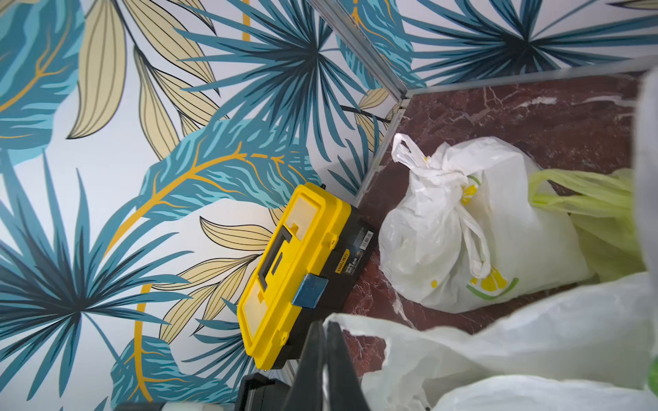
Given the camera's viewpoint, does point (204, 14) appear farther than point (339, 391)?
Yes

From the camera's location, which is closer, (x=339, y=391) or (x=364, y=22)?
(x=339, y=391)

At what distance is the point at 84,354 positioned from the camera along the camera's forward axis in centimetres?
47.7

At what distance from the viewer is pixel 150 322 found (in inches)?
20.58

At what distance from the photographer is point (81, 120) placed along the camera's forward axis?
0.382 metres

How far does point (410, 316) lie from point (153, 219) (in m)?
0.538

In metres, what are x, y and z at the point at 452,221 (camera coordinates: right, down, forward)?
(0.181, 0.025, 0.326)

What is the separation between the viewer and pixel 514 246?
10.79 inches

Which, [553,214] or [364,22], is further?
[364,22]

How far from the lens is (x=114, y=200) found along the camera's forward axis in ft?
1.418

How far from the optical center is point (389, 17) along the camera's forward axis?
1.607ft

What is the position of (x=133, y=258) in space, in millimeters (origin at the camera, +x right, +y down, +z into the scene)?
(-390, 107, 473)

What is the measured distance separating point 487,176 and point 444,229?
0.282ft

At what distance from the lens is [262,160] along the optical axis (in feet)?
1.814

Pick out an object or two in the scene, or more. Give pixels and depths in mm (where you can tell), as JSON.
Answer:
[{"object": "tied white bag", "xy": [445, 231], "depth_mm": 327}, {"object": "yellow-green bag", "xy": [598, 214]}]

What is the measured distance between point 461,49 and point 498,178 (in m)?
0.326

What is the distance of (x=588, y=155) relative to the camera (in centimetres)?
32.3

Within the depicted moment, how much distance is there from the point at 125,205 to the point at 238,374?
1.794 feet
